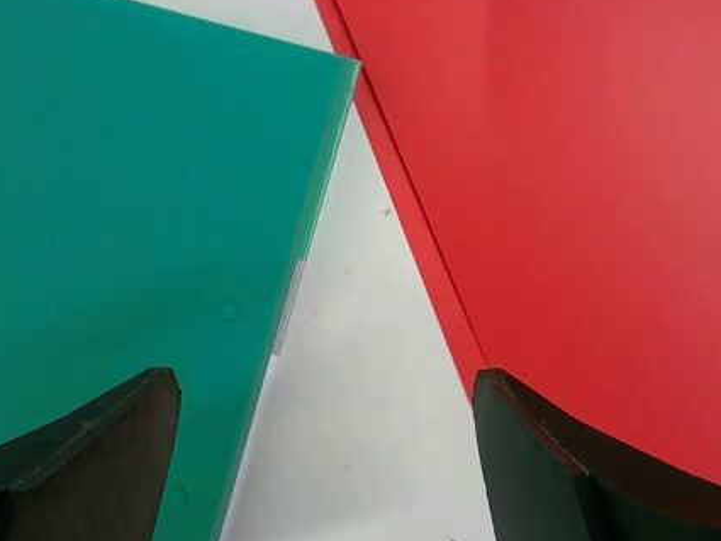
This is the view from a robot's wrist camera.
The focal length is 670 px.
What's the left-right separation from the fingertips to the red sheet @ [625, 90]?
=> 12.0 centimeters to the right
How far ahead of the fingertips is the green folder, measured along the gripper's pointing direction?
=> 14.1 centimeters
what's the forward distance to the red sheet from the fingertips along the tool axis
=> 16.0 centimeters
